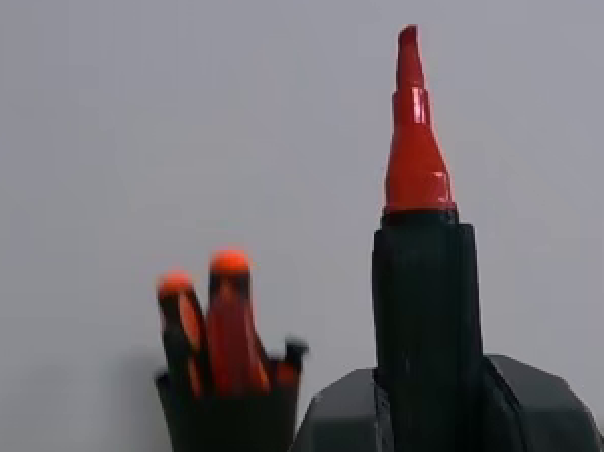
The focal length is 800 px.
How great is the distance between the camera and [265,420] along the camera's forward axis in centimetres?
42.7

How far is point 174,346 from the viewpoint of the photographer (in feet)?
1.400

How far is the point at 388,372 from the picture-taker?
8.9cm

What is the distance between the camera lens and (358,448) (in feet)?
0.237

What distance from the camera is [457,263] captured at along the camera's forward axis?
0.301 feet

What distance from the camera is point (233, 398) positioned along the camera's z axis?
0.421m

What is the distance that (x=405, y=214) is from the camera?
95 millimetres

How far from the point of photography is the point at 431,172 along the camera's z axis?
0.317 ft

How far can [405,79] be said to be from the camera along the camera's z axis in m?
0.107
